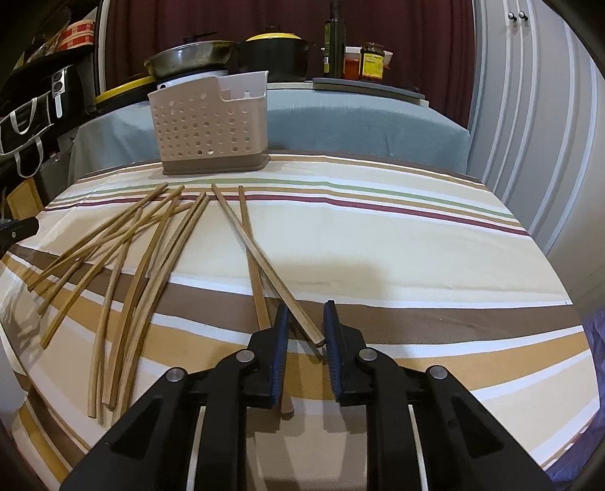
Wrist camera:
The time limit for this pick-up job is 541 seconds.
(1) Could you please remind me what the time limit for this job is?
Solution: The time limit is 541 seconds.
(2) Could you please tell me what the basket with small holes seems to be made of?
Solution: It seems to be made of plastic.
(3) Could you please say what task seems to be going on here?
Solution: Picking up thin sticks
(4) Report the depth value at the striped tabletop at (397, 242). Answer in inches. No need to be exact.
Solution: It's about 8 in away.
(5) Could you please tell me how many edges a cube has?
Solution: A cube has twelve edges.
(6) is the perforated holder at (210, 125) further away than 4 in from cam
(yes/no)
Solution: Yes.
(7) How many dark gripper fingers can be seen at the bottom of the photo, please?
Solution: There are two gripper fingers.
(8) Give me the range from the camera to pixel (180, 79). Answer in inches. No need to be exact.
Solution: Pixel (180, 79) sits about 18 in away.
